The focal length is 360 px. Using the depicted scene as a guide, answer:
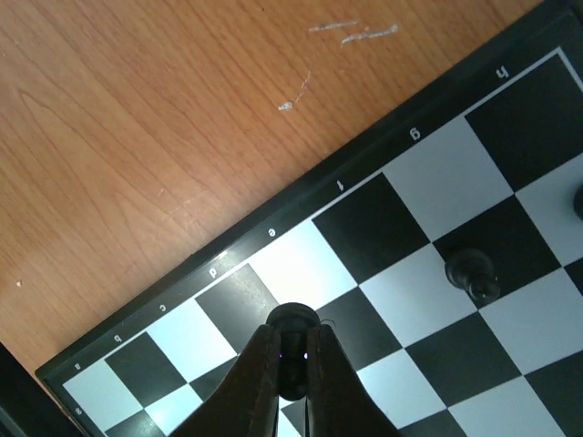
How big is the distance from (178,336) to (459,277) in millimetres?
120

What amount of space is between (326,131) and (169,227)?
0.085 metres

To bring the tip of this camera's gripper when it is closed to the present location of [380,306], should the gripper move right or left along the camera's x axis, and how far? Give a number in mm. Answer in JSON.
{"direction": "right", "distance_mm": 33}

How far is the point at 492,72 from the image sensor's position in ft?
0.371

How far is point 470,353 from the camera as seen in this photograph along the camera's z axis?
0.444 feet

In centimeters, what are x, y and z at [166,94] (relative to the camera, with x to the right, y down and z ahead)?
(-5.4, -5.3, 15.3)

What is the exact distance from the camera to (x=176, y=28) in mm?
146

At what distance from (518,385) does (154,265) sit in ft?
0.537

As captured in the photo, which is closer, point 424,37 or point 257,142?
point 424,37

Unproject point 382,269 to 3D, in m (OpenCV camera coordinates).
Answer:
(0.034, 0.020, 0.134)

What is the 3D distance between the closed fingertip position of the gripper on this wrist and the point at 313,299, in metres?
0.048

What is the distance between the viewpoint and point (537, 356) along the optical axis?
130 millimetres

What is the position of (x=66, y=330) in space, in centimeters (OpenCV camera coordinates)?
(-12.3, 6.2, 19.4)

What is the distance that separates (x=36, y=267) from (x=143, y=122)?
0.102m

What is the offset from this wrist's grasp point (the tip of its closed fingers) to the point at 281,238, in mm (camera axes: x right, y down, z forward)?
(-5, -26, 44)

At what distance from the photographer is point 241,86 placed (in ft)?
0.478

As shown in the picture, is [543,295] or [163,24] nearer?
[543,295]

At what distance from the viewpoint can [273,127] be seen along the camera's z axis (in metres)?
0.147

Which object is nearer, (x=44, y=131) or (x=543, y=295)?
(x=543, y=295)

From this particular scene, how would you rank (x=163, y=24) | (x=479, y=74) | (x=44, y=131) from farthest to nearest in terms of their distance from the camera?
(x=44, y=131)
(x=163, y=24)
(x=479, y=74)

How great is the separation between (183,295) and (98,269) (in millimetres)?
58

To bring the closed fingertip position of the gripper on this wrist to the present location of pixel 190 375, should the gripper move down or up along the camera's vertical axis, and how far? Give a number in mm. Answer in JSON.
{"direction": "down", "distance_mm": 39}

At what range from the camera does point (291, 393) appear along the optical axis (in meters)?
0.085

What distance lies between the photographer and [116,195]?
16.9cm

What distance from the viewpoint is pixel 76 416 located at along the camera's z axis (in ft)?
0.606

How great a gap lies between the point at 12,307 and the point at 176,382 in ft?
0.362

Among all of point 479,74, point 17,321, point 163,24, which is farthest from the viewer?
point 17,321
